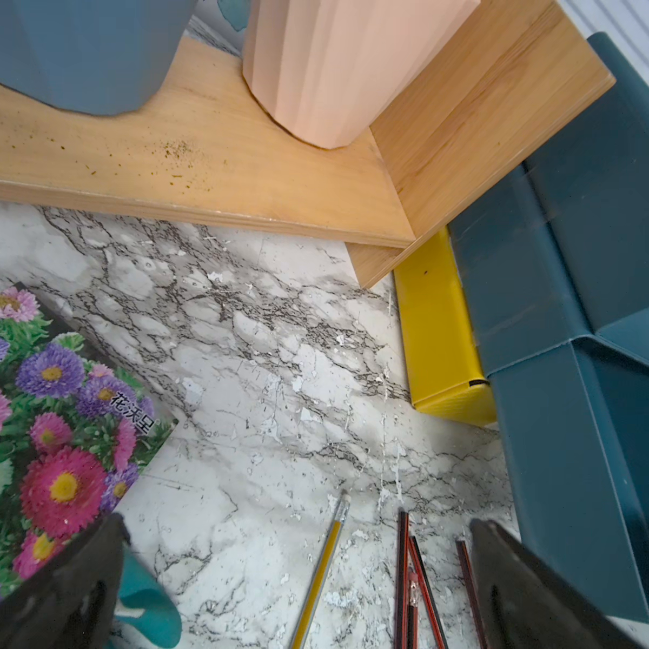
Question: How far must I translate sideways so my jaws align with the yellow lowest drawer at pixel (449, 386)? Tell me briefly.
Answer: About 12.4 cm right, I think.

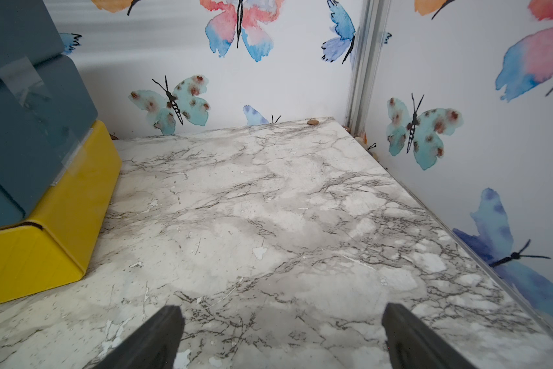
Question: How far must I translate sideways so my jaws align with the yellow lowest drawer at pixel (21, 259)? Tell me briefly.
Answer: About 20.5 cm left, I think.

